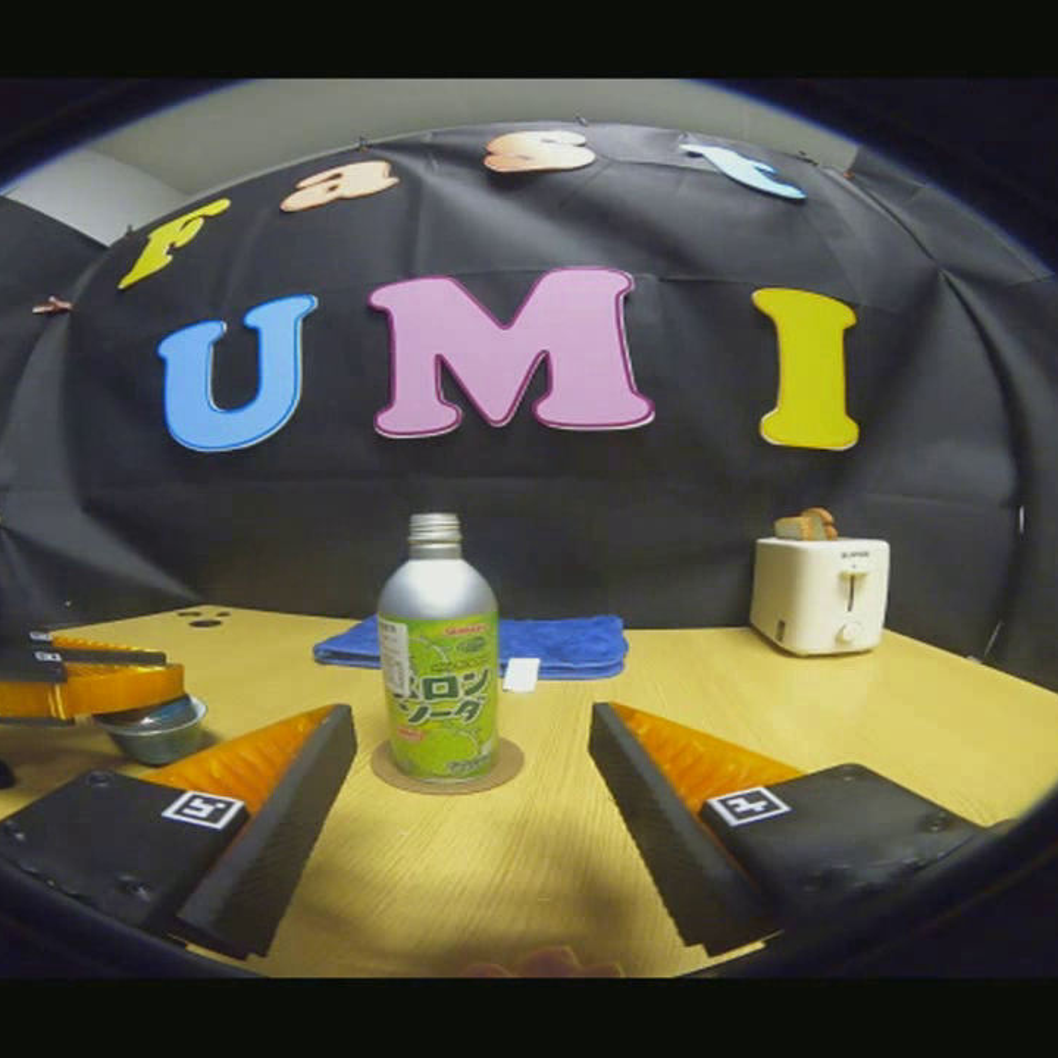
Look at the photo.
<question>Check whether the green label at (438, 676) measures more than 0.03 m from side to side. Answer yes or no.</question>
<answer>yes</answer>
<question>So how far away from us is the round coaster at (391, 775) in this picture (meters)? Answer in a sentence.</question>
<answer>Looking through the camera, the round coaster at (391, 775) is about 0.263 m away.</answer>
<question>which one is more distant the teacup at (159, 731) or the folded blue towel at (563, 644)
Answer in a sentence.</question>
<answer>As for the teacup at (159, 731) and the folded blue towel at (563, 644), the farther away is the folded blue towel.</answer>
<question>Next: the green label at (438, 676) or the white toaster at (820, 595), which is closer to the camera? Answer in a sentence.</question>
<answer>Of the white toaster at (820, 595) and the green label at (438, 676), the one nearer the lens is the green label.</answer>
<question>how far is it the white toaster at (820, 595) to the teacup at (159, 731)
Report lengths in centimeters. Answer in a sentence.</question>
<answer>The distance separating the white toaster at (820, 595) and the teacup at (159, 731) is roughly 58.6 cm.</answer>
